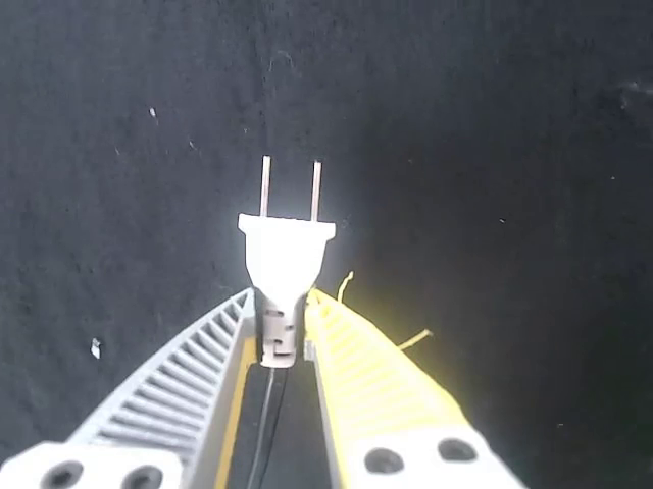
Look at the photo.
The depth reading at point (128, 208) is seven inches.
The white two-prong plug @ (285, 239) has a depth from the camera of five inches.
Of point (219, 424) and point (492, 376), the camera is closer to point (219, 424).
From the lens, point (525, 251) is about six inches away.
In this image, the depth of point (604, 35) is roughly six inches.
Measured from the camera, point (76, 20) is seven inches away.
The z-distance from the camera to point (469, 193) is six inches.
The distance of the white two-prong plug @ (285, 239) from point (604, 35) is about five inches.
